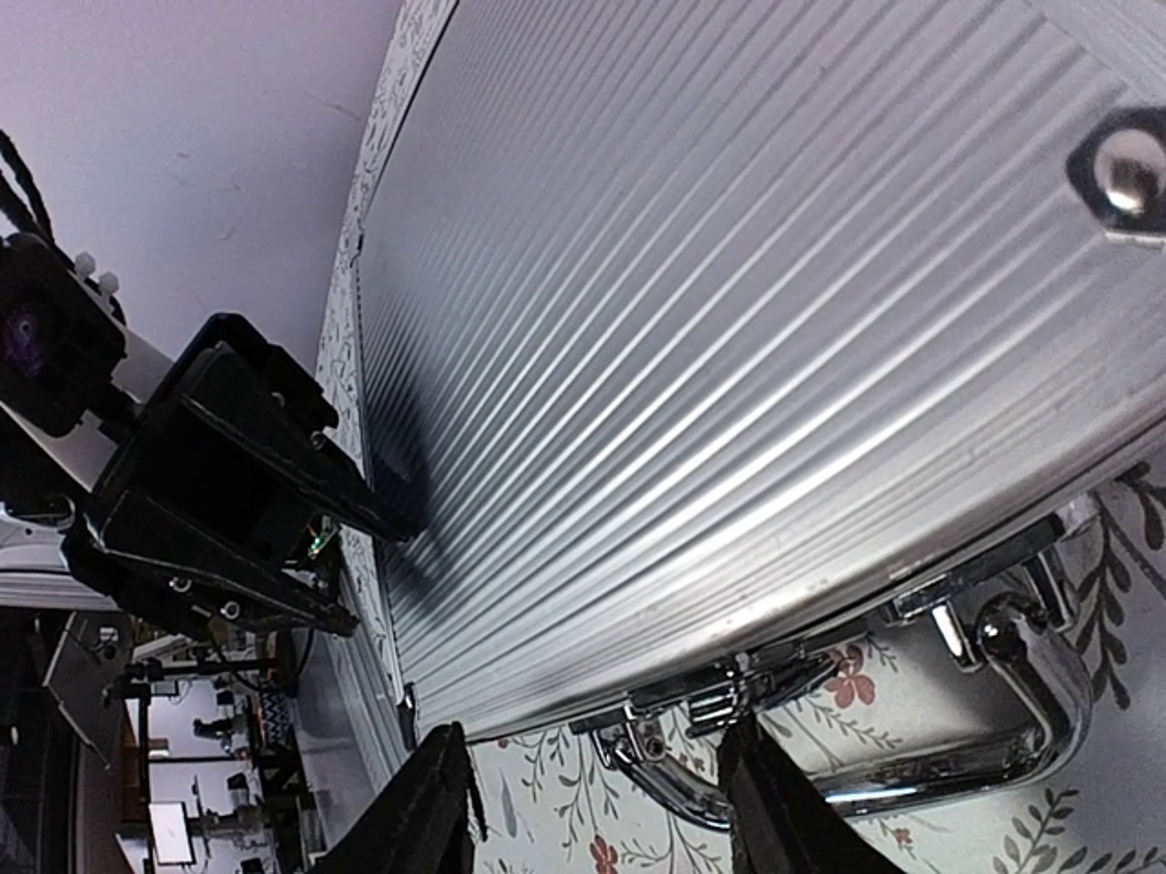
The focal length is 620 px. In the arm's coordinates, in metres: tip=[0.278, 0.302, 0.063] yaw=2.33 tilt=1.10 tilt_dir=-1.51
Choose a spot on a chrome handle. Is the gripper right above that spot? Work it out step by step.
Chrome handle: at (1053, 689)
Spot straight below the gripper: (803, 689)
Offset right in the image ~ 0.061 m
Offset up in the image ~ 0.009 m
Image right, in the arm's axes = (cos(yaw), sin(yaw)) = (cos(2.33), sin(2.33)) = (-0.688, 0.725)
Image up, in the arm's axes = (-sin(yaw), cos(yaw)) = (-0.725, -0.688)
Move = offset right * image right + offset up * image up = 0.061 * (-0.688, 0.725) + 0.009 * (-0.725, -0.688) = (-0.048, 0.038) m
Goal = tip + move = (0.278, 0.302) + (-0.048, 0.038) = (0.230, 0.340) m
Length of the move = sqrt((-0.048)**2 + 0.038**2) = 0.061 m
Lined up (within 0.02 m)? 0.061 >= 0.02, so no
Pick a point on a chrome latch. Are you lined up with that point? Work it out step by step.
Chrome latch: at (729, 701)
Spot straight below the gripper: (803, 689)
Offset right in the image ~ 0.017 m, after correcting for the viewing angle (in raw pixels, the point is left of the landing spot)
Offset up in the image ~ 0.009 m
Image right, in the arm's axes = (cos(yaw), sin(yaw)) = (cos(2.33), sin(2.33)) = (-0.688, 0.725)
Image up, in the arm's axes = (-sin(yaw), cos(yaw)) = (-0.725, -0.688)
Move = offset right * image right + offset up * image up = 0.017 * (-0.688, 0.725) + 0.009 * (-0.725, -0.688) = (-0.018, 0.006) m
Goal = tip + move = (0.278, 0.302) + (-0.018, 0.006) = (0.260, 0.308) m
Length of the move = sqrt((-0.018)**2 + 0.006**2) = 0.019 m
Lined up (within 0.02 m)? 0.019 < 0.02, so yes
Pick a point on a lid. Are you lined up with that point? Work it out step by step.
Lid: at (729, 328)
Spot straight below the gripper: (803, 689)
Offset right in the image ~ 0.040 m, after correcting for the viewing angle (in raw pixels, the point is left of the landing spot)
Offset up in the image ~ 0.058 m
Image right, in the arm's axes = (cos(yaw), sin(yaw)) = (cos(2.33), sin(2.33)) = (-0.688, 0.725)
Image up, in the arm's axes = (-sin(yaw), cos(yaw)) = (-0.725, -0.688)
Move = offset right * image right + offset up * image up = 0.040 * (-0.688, 0.725) + 0.058 * (-0.725, -0.688) = (-0.070, -0.011) m
Goal = tip + move = (0.278, 0.302) + (-0.070, -0.011) = (0.208, 0.291) m
Length of the move = sqrt((-0.070)**2 + (-0.011)**2) = 0.071 m
Lined up (within 0.02 m)? 0.071 >= 0.02, so no
